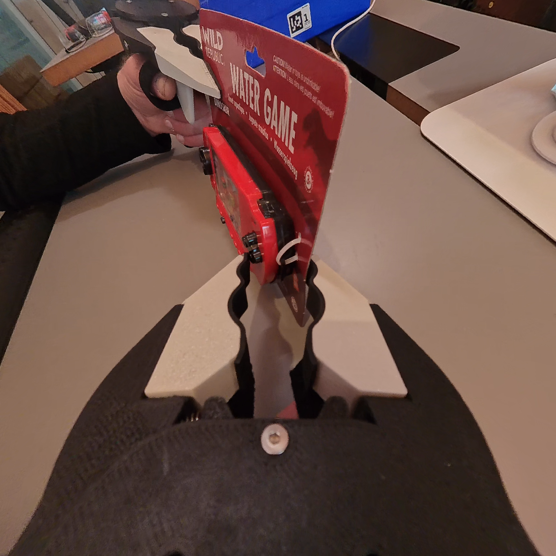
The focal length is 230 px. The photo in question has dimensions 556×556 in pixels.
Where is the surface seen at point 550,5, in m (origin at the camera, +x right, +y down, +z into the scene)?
(1.269, -1.270, 1.088)

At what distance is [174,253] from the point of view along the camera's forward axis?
257 millimetres

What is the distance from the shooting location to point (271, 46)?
0.10 meters

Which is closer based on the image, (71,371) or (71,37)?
(71,371)

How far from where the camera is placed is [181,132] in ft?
0.96

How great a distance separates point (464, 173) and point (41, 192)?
1.815 ft

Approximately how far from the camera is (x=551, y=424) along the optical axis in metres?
0.12

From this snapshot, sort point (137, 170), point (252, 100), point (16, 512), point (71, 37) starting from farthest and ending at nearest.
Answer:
1. point (71, 37)
2. point (137, 170)
3. point (16, 512)
4. point (252, 100)

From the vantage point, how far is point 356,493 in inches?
1.66

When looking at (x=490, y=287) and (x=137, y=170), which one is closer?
(x=490, y=287)

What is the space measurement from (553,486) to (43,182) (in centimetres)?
58.7

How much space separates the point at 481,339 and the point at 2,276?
0.50m

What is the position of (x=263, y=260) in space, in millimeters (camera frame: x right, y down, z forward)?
(-9, -10, 137)

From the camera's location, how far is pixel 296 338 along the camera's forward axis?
0.17 m

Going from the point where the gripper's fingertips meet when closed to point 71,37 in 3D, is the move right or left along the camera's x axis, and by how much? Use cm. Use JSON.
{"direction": "left", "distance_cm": 54.7}

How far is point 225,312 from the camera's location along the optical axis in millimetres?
88

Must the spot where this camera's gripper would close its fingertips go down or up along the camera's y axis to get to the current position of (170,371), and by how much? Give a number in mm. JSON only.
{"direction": "down", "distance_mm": 42}

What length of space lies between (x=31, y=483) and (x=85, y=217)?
0.32 meters

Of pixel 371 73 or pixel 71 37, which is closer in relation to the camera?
pixel 371 73

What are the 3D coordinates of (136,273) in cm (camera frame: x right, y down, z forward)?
(-15.7, -0.5, 25.9)

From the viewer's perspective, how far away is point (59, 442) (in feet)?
0.61

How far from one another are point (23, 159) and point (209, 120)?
279 mm

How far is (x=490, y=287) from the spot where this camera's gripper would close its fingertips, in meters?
0.14

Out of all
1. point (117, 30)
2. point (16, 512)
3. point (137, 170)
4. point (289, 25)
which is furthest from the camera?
point (289, 25)

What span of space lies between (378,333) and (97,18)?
3.162 ft

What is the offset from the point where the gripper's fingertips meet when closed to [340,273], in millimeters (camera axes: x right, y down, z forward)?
(50, 11, 36)

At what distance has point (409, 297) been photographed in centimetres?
16.4
